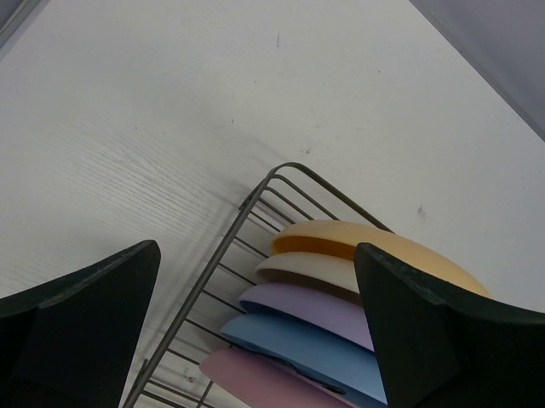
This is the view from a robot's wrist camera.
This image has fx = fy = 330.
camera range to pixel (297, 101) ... 15 inches
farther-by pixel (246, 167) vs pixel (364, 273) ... 9 inches
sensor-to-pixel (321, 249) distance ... 9 inches
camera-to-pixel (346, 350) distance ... 8 inches
